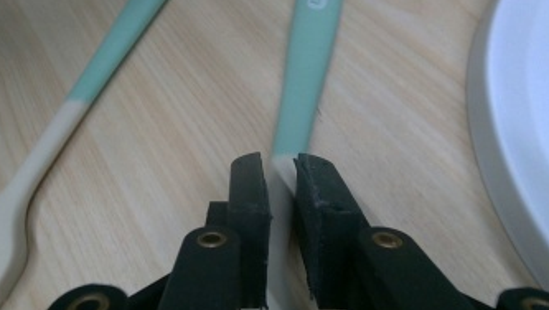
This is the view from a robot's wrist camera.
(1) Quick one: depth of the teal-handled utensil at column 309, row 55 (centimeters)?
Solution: Relative to the camera, the teal-handled utensil at column 309, row 55 sits at a depth of 13cm.
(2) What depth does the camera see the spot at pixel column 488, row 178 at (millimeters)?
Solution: Measured from the camera, the spot at pixel column 488, row 178 is 113mm away.
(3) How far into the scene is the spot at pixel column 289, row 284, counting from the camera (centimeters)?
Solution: The camera is separated from the spot at pixel column 289, row 284 by 10cm.
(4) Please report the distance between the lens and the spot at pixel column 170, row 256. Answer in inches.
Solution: The range from the camera to the spot at pixel column 170, row 256 is 4in.
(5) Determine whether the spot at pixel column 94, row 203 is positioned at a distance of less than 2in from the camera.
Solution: Nope
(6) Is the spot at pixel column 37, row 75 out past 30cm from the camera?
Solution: Nope
